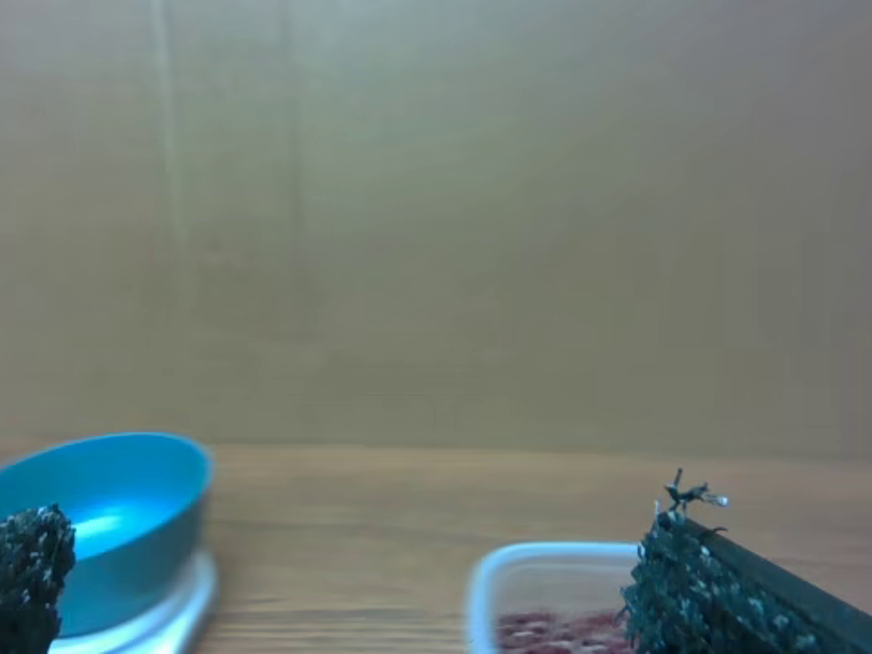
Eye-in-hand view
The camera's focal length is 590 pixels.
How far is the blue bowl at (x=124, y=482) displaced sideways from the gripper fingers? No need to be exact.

Left by 19 centimetres

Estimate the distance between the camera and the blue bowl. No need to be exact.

Approx. 46 centimetres

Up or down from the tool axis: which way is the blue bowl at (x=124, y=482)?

Down

